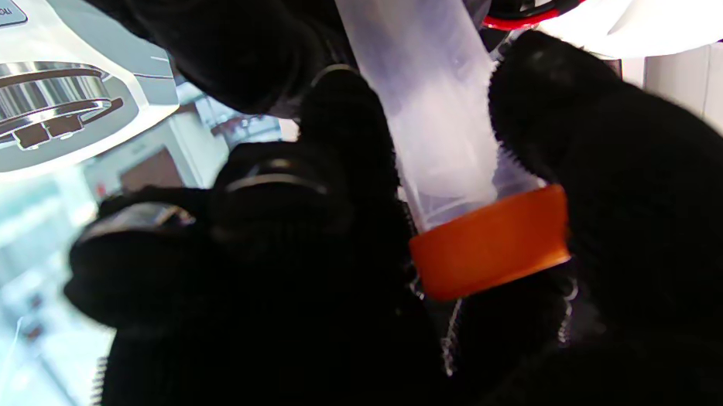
Who is nearer to the camera, the spot at pixel column 143, row 113 or the spot at pixel column 46, row 40?
=> the spot at pixel column 46, row 40
Tell me the distance between the camera and the spot at pixel column 21, row 53.
=> 648 millimeters
For this image, determine the depth of the spot at pixel column 8, row 264.
=> 597 millimeters
Along the viewing direction, how far away is the spot at pixel column 1, row 305?
=> 583 millimeters
Could you estimate how far the spot at pixel column 119, row 48 is from the camera?
=> 851 millimeters
Quick one: depth of the spot at pixel column 713, row 87?
=> 2784 millimeters
What's the 3D distance the spot at pixel column 143, row 113 to the spot at pixel column 1, row 305?
=> 453 millimeters
How far apart are the spot at pixel column 46, row 40 and the spot at pixel column 8, row 264 in real space, point to point?
=> 369 millimeters
